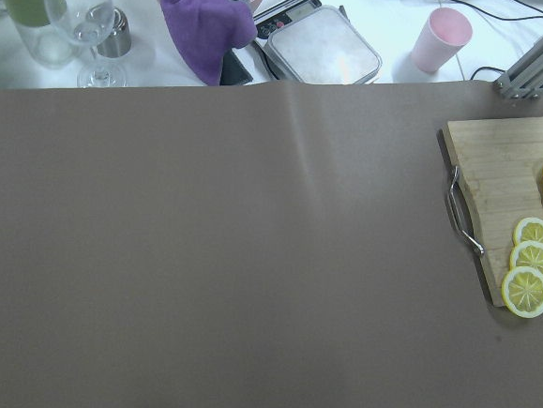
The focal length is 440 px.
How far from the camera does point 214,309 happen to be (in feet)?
1.52

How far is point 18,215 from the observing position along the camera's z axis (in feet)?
1.52

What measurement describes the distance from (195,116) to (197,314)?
236mm

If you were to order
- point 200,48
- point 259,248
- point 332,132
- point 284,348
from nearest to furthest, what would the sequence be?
1. point 284,348
2. point 259,248
3. point 332,132
4. point 200,48

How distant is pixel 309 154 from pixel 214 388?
289mm

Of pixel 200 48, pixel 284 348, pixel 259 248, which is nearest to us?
pixel 284 348

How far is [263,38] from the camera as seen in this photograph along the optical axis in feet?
2.27

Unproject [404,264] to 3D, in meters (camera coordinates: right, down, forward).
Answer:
(0.157, 0.071, 0.515)

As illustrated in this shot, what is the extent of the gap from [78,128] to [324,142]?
0.30m

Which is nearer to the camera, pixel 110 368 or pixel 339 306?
pixel 110 368

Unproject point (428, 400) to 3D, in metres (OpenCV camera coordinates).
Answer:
(0.167, 0.210, 0.467)

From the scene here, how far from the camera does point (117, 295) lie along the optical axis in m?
0.45

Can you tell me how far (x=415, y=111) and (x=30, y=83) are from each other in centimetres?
54.5

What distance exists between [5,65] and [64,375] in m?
0.46

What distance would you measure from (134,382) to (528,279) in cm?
44.7

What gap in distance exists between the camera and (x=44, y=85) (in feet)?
2.05

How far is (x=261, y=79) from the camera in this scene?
0.69 metres

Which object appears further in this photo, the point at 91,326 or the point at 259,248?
the point at 259,248

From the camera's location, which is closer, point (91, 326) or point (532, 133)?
point (91, 326)

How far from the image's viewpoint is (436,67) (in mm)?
737

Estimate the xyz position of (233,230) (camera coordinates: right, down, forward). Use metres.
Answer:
(-0.044, 0.030, 0.496)

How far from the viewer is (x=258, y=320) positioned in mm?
467

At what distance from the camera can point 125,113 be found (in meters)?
0.52
